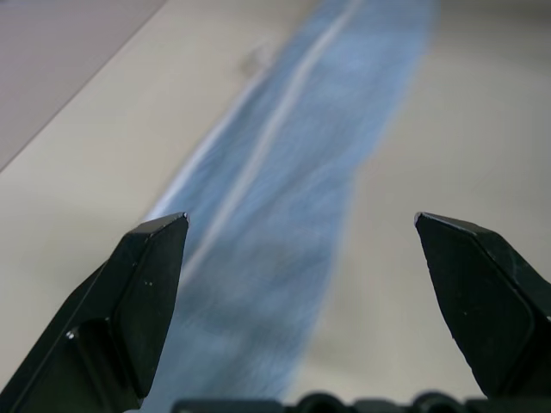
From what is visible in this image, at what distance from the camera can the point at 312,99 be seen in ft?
0.75

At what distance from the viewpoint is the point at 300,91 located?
9.22 inches

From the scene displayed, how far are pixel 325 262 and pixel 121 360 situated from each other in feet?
0.38

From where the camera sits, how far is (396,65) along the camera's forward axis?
242 millimetres

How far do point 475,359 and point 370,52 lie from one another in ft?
0.76

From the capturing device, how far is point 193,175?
203 millimetres

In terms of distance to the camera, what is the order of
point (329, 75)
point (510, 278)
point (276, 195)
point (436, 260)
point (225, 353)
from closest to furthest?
1. point (510, 278)
2. point (436, 260)
3. point (225, 353)
4. point (276, 195)
5. point (329, 75)

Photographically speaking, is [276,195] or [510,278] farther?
[276,195]

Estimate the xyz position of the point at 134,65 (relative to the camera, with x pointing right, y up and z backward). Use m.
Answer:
(-0.109, 0.111, -0.263)

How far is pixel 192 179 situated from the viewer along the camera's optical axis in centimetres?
20.1

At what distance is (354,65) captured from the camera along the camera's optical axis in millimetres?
244

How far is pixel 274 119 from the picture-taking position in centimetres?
22.3

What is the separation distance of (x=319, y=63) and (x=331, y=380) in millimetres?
208

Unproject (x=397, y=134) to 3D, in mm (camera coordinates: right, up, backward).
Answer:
(76, 46, -210)

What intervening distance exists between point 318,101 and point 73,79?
0.621 ft

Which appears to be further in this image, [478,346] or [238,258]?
[238,258]

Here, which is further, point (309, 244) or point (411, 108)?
point (411, 108)

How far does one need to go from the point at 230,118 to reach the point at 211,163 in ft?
0.13

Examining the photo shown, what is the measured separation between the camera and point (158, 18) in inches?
11.65

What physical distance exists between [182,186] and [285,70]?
117mm

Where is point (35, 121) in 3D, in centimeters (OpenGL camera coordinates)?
(-16.9, 6.1, -23.9)

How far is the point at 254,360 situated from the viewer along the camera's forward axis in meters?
0.15

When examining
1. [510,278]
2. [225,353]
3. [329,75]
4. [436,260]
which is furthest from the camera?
[329,75]
